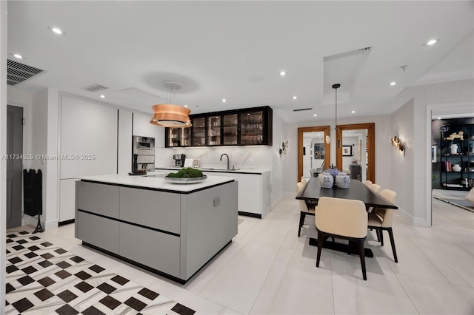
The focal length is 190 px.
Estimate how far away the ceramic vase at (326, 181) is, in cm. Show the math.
Edges: (326, 172), (326, 188)
Actual span ≈ 26.3 cm
Span in the image = 188 - 172 = 16 px
Distance = focal length × actual span / span in the image = 190 × 26.3 / 16 = 312.3 cm
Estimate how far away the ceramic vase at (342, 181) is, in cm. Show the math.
Edges: (342, 172), (342, 188)
Actual span ≈ 25.6 cm
Span in the image = 188 - 172 = 16 px
Distance = focal length × actual span / span in the image = 190 × 25.6 / 16 = 304.0 cm
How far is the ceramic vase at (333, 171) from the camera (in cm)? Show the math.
Edges: (325, 170), (335, 179)
Actual span ≈ 23.0 cm
Span in the image = √((335 - 325)² + (179 - 170)²) = 13 px
Distance = focal length × actual span / span in the image = 190 × 23.0 / 13 = 336.2 cm
